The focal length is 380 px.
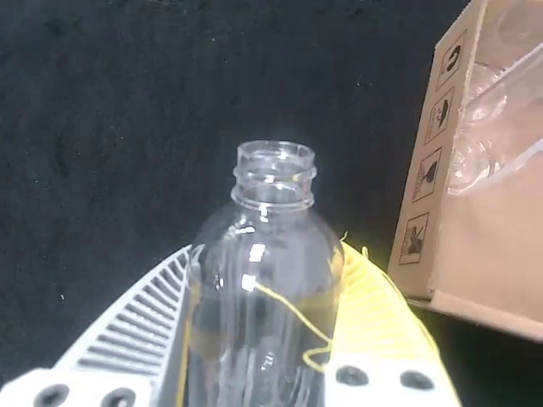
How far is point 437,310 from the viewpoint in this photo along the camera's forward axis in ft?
0.46

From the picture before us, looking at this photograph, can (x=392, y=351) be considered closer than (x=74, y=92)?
Yes

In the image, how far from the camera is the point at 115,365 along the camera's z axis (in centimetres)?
8.0

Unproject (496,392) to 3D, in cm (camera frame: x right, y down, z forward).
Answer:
(11.3, 9.3, 18.6)

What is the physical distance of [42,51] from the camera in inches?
8.38

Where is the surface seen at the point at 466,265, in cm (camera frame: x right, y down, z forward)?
(10.5, 3.4, 19.8)

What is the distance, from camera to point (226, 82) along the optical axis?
214 millimetres

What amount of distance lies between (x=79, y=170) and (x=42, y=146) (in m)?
0.02

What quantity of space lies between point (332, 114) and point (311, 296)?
5.42 inches

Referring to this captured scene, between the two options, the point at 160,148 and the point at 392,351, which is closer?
the point at 392,351

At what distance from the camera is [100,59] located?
21.3 centimetres

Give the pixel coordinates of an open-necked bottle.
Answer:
(273,179)

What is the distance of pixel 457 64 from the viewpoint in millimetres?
181

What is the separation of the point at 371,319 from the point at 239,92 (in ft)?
0.50

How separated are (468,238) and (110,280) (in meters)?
0.18

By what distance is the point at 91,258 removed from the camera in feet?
0.62

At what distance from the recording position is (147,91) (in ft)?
0.69
